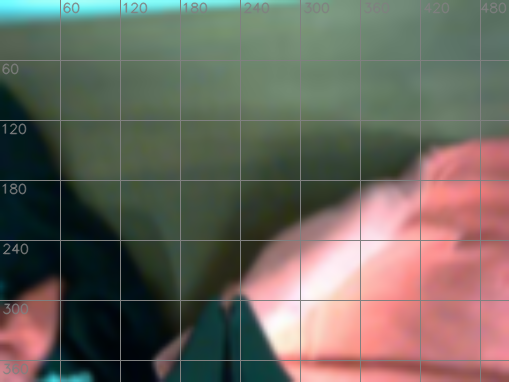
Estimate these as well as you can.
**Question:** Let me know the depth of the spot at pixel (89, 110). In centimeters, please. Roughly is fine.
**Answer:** 29 cm

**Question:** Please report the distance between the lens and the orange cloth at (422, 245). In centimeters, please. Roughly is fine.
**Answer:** 32 cm

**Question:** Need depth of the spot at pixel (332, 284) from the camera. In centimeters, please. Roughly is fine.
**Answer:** 29 cm

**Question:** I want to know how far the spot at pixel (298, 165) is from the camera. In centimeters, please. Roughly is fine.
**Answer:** 31 cm

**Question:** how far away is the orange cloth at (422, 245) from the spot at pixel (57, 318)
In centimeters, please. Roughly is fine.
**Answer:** 31 cm

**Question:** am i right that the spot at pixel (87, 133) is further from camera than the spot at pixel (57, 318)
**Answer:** yep

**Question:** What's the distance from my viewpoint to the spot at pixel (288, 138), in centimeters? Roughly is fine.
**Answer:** 31 cm

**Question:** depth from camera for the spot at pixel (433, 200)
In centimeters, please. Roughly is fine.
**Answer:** 32 cm

